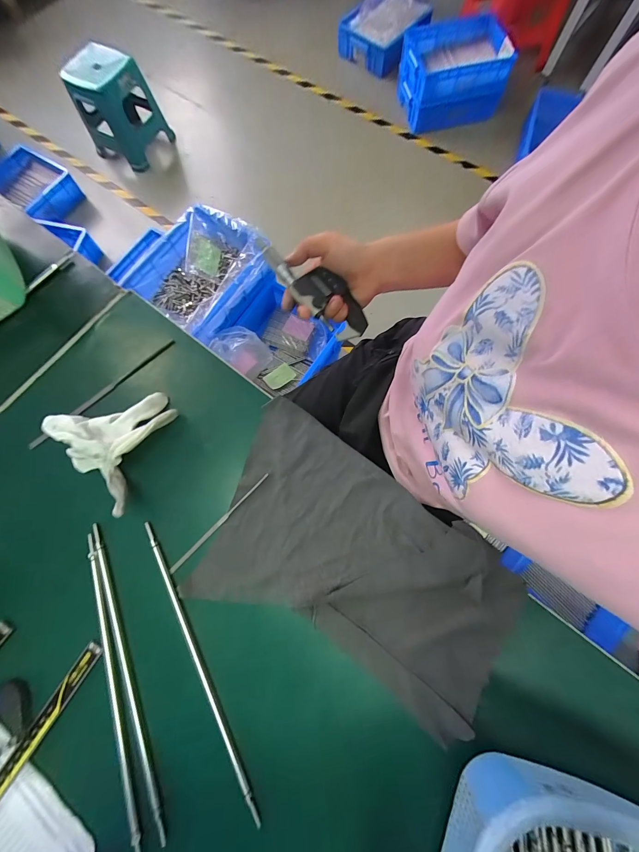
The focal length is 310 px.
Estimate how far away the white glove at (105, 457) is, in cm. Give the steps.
Opposite edges: (45, 418), (124, 512)
True span parallel to the image plane ≈ 12.9 cm
Span in pixels = sqrt((124 - 45)^2 + (512 - 418)^2) = 123 px
Depth = focal length * true span / span in pixels = 310 * 12.9 / 123 = 32.5 cm
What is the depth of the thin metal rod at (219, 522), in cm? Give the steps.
Opposite edges: (268, 473), (170, 573)
True span parallel to the image plane ≈ 14.9 cm
Span in pixels = sqrt((268 - 170)^2 + (573 - 473)^2) = 140 px
Depth = focal length * true span / span in pixels = 310 * 14.9 / 140 = 33.0 cm
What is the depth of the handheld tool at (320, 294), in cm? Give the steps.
Opposite edges: (267, 264), (365, 315)
True span parallel to the image plane ≈ 12.6 cm
Span in pixels = sqrt((365 - 267)^2 + (315 - 264)^2) = 110 px
Depth = focal length * true span / span in pixels = 310 * 12.6 / 110 = 35.5 cm
